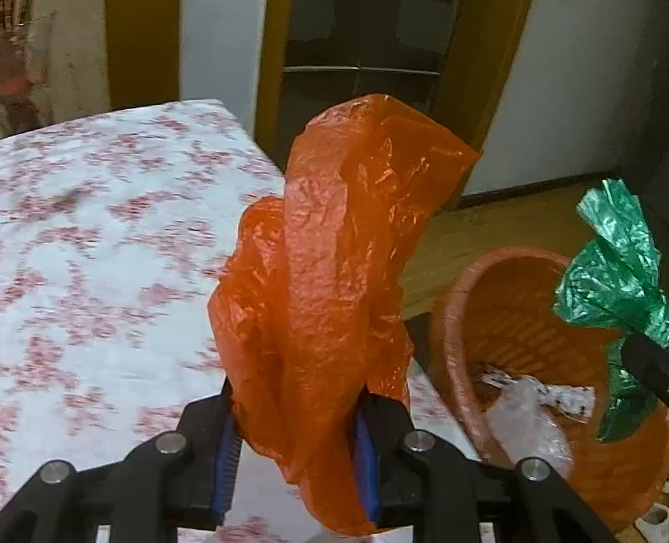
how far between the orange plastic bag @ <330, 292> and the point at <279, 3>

about 90.7 cm

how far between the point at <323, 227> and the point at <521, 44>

about 167.0 cm

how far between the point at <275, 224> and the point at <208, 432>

about 5.5 cm

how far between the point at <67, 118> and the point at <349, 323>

about 89.3 cm

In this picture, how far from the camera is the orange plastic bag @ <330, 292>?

about 8.7 cm

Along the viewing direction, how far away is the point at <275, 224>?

about 10.2 cm

